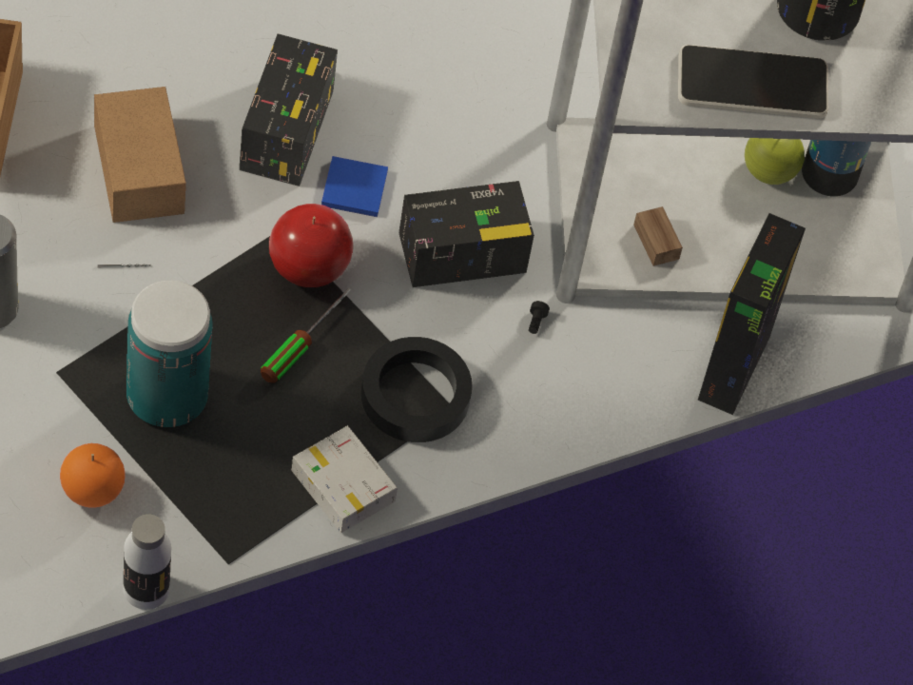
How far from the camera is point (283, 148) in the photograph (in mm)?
3294

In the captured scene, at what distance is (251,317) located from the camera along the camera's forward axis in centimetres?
324.8

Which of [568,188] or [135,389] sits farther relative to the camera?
[568,188]

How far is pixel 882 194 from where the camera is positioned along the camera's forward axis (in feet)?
11.127

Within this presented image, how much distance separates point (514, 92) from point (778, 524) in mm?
886

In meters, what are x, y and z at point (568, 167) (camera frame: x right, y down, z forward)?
(0.115, -0.180, 3.371)

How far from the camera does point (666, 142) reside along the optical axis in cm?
340.1

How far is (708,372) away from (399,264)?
33.7 centimetres

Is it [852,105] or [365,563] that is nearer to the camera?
[852,105]

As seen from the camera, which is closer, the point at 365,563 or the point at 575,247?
the point at 575,247

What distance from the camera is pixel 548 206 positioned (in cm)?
335.8

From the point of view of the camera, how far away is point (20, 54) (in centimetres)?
334.3

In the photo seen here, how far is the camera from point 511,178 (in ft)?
11.067

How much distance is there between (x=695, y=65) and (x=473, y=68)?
408 millimetres

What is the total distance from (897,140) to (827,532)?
1085 mm

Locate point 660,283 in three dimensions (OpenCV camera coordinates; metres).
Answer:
(0.206, -0.059, 3.304)

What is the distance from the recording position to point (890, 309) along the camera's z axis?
3330 millimetres
